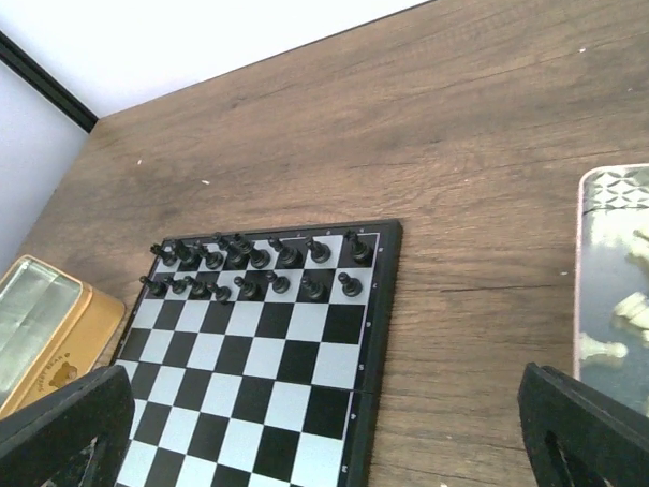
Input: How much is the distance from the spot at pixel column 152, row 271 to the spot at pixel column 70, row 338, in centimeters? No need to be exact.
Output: Straight line: 10cm.
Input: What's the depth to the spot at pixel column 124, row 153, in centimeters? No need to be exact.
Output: About 69cm.
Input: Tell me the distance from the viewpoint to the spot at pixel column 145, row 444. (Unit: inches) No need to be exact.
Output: Its depth is about 13in.
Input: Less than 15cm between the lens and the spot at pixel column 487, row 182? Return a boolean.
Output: false
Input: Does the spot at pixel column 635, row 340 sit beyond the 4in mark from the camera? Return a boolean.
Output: true
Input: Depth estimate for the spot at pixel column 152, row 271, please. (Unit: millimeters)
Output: 458mm.
